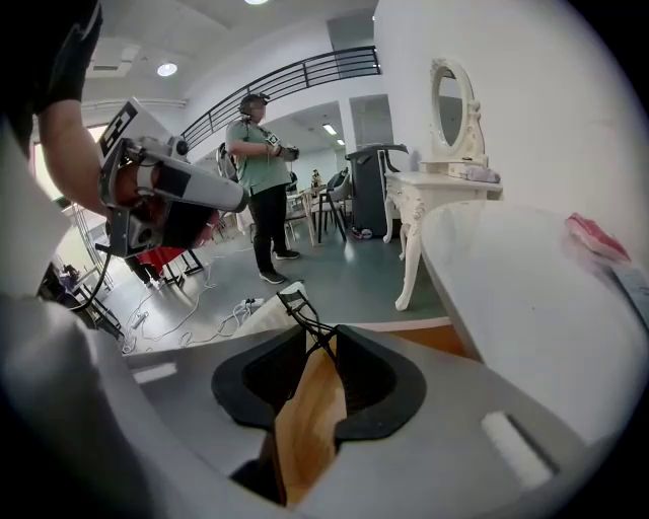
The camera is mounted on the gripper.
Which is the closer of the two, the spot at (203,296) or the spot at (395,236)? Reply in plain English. Pretty sure it's the spot at (203,296).
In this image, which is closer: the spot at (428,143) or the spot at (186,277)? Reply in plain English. The spot at (428,143) is the nearer one.
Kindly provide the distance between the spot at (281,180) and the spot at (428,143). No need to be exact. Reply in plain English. Close to 1.4 metres.
